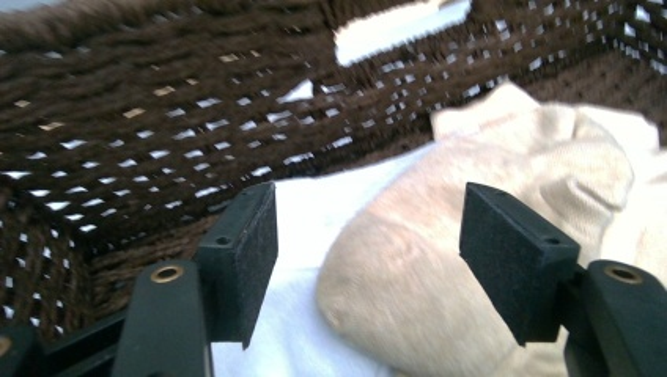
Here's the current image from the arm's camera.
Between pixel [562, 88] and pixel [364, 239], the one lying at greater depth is pixel [562, 88].
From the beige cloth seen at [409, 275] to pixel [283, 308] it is 55 millimetres.
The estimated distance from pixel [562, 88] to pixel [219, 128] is 224 millimetres.
